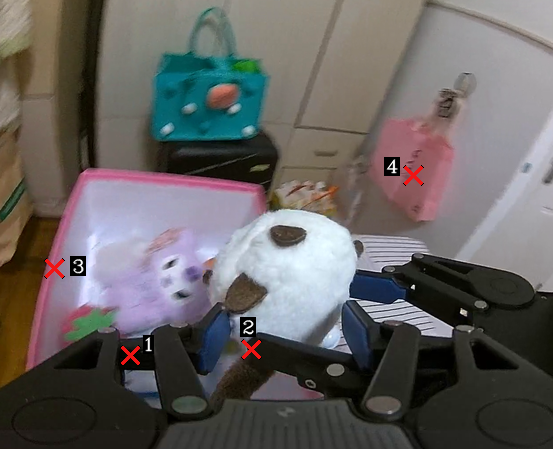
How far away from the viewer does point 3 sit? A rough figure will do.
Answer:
0.23 m
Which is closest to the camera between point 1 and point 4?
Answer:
point 1
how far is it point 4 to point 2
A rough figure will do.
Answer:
1.00 m
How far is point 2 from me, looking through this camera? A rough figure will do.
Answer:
0.14 m
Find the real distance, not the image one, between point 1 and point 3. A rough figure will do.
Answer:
0.20 m
